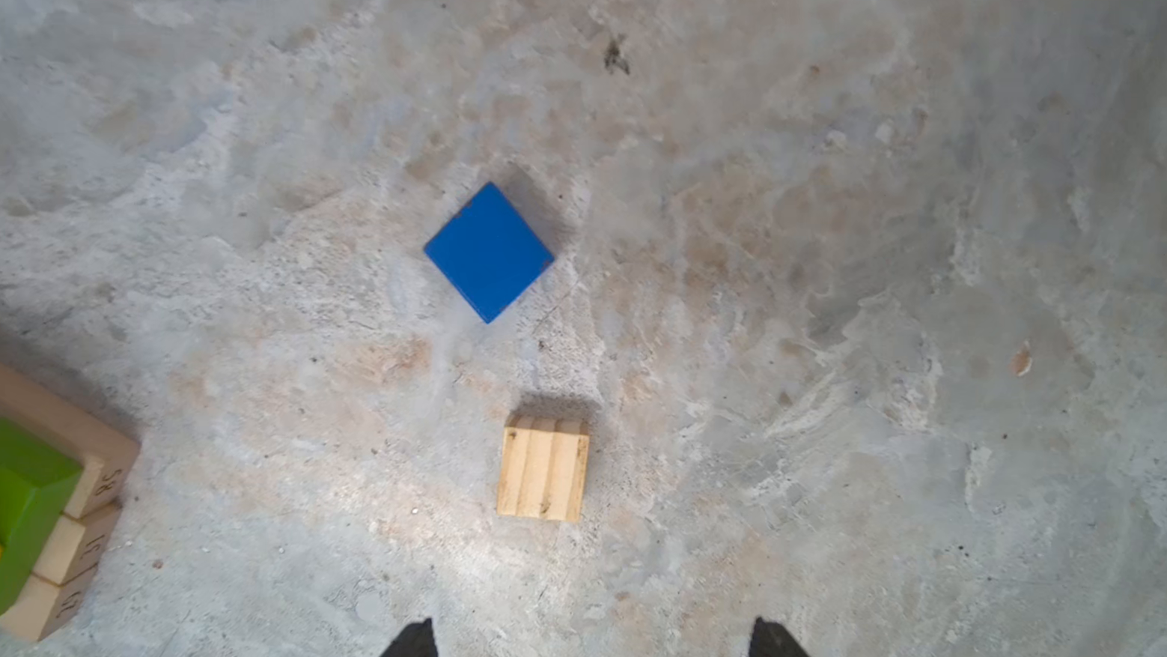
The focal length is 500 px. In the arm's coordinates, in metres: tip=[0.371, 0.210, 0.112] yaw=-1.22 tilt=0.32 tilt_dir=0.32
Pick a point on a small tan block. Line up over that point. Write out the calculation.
Small tan block: at (543, 473)
Going straight down, the gripper lands at: (582, 487)
Offset right in the picture ≈ -0.014 m
Offset up in the picture ≈ 0.005 m
Picture right, in the arm's axes = (cos(yaw), sin(yaw)) = (cos(-1.22), sin(-1.22)) = (0.344, -0.939)
Picture up, in the arm's axes = (-sin(yaw), cos(yaw)) = (0.939, 0.344)
Move = offset right × picture right + offset up × picture up = -0.014 × (0.344, -0.939) + 0.005 × (0.939, 0.344) = (0.000, 0.015) m
Target = tip + move = (0.371, 0.210) + (0.000, 0.015) = (0.371, 0.225) m
Distance to move = √(0.000² + 0.015²) = 0.015 m
Already lined up (within 0.02 m)? 0.015 < 0.02, so yes
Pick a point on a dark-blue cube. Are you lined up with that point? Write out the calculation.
Dark-blue cube: at (489, 252)
Going straight down, the gripper lands at: (582, 487)
Offset right in the picture ≈ -0.029 m
Offset up in the picture ≈ 0.075 m
Picture right, in the arm's axes = (cos(yaw), sin(yaw)) = (cos(-1.22), sin(-1.22)) = (0.344, -0.939)
Picture up, in the arm's axes = (-sin(yaw), cos(yaw)) = (0.939, 0.344)
Move = offset right × picture right + offset up × picture up = -0.029 × (0.344, -0.939) + 0.075 × (0.939, 0.344) = (0.060, 0.053) m
Target = tip + move = (0.371, 0.210) + (0.060, 0.053) = (0.431, 0.263) m
Distance to move = √(0.060² + 0.053²) = 0.080 m
Lined up (within 0.02 m)? 0.080 ≥ 0.02, so no
